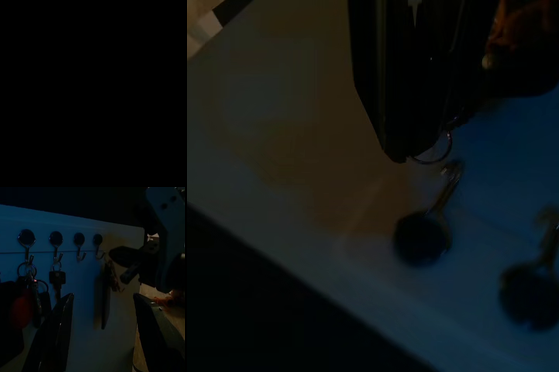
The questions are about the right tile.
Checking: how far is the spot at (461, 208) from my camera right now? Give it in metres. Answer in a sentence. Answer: Seen from the camera, the spot at (461, 208) lies at a depth of 0.12 m.
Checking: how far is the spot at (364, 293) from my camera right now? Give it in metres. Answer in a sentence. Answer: Seen from the camera, the spot at (364, 293) lies at a depth of 0.11 m.
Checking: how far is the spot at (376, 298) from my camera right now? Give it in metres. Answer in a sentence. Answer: Seen from the camera, the spot at (376, 298) lies at a depth of 0.11 m.
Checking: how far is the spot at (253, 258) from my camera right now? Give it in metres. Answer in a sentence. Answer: Seen from the camera, the spot at (253, 258) lies at a depth of 0.12 m.
